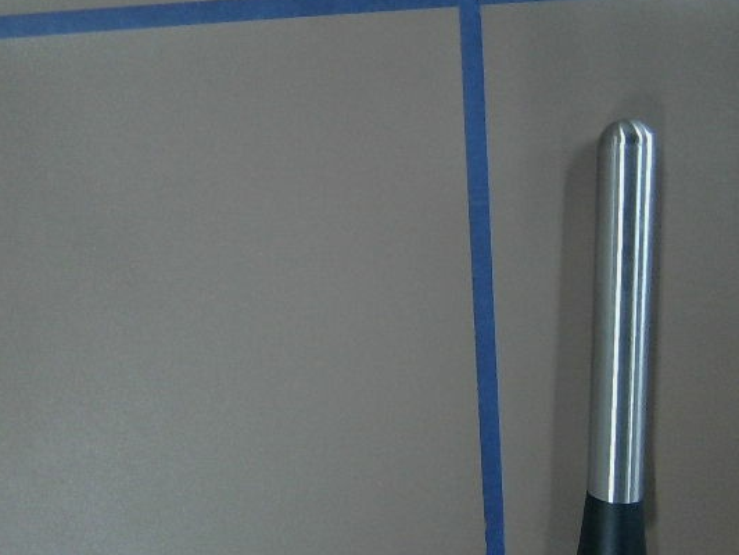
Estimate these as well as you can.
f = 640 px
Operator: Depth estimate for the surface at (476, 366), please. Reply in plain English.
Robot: It's 12.2 inches away.
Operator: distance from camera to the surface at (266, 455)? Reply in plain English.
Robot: I'd estimate 12.4 inches.
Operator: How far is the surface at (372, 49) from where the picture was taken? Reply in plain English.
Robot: The camera is 11.6 inches from the surface at (372, 49).
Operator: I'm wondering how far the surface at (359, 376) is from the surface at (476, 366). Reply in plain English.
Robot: 2.2 inches or so.
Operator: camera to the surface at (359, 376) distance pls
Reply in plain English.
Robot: Depth: 12.2 inches.
